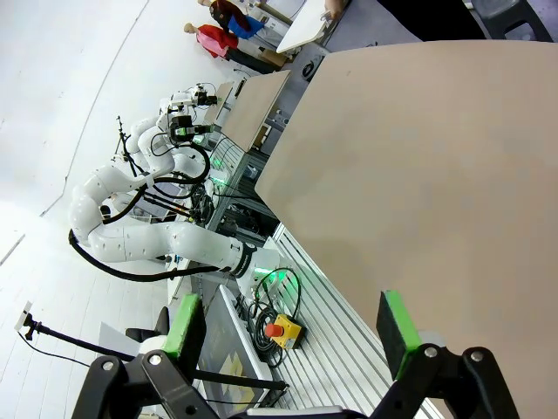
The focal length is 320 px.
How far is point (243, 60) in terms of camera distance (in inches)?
189.00

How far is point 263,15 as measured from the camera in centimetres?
458.3

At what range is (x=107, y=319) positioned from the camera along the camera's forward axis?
2985 mm

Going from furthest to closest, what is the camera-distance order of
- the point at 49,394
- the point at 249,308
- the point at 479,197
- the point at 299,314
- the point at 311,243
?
the point at 49,394
the point at 249,308
the point at 299,314
the point at 311,243
the point at 479,197

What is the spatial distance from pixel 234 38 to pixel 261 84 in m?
2.94

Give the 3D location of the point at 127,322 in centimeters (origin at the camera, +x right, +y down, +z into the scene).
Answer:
(-172.7, 121.4, 315.1)

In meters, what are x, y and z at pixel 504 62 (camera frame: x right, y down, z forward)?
(0.406, -0.277, 0.422)

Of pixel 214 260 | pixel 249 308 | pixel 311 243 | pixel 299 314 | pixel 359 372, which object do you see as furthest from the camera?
pixel 249 308

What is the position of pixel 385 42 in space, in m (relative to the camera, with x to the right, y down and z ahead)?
(0.940, -1.540, 2.427)

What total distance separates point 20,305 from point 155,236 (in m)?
2.72

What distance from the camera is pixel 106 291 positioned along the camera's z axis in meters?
3.38

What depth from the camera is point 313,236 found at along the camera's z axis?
75.5 cm

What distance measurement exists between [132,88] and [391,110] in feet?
15.83

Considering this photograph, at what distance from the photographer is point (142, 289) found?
12.869 feet

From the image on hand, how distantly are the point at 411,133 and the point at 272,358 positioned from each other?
0.76m

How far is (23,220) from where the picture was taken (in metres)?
3.40

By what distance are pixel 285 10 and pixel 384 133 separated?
4.48m

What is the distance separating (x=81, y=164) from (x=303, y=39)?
14.089ft

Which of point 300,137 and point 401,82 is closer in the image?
point 401,82

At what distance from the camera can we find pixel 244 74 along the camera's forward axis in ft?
16.92

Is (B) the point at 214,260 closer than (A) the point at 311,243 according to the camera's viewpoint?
No

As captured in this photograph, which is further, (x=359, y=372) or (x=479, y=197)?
(x=359, y=372)

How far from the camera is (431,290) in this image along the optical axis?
0.43m
